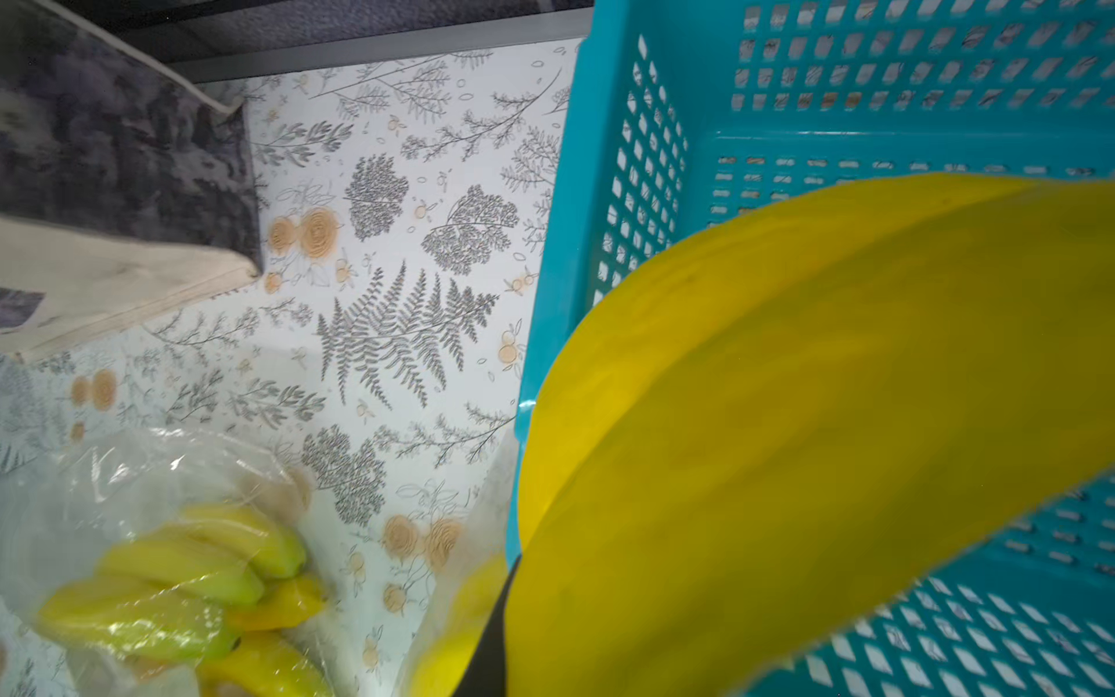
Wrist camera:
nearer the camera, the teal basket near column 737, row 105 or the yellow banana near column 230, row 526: teal basket
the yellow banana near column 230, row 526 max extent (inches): 3.3
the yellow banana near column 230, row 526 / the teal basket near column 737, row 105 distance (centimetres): 40.0
